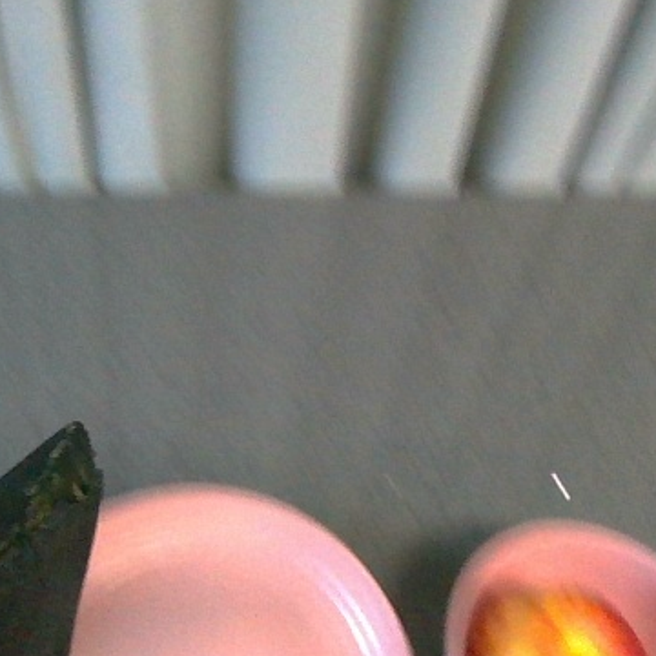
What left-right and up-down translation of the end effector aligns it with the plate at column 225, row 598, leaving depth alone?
left by 0.052 m, down by 0.242 m
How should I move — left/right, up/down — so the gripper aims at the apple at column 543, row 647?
right by 0.085 m, down by 0.209 m
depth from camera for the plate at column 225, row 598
0.353 m
